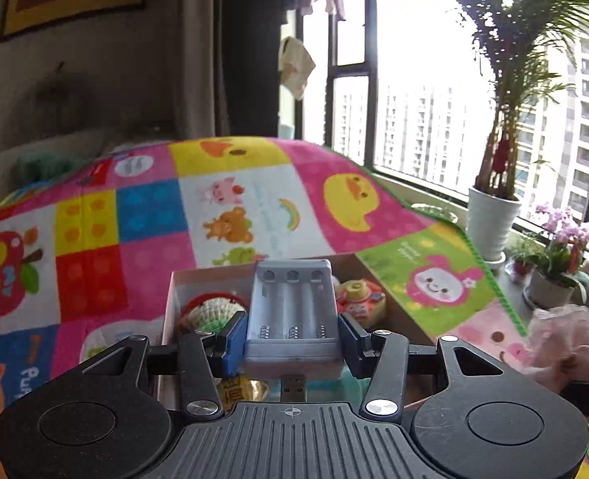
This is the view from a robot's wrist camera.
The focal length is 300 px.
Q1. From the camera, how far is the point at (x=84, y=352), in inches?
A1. The depth is 9.9 in.

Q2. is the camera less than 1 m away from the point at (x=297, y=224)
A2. yes

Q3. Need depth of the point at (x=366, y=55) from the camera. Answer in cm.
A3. The point at (x=366, y=55) sits about 237.1 cm away.

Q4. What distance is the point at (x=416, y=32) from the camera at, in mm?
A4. Roughly 1939 mm.

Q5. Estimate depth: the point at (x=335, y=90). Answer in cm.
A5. Its depth is about 298.9 cm.

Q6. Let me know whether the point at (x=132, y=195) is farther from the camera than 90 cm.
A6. no

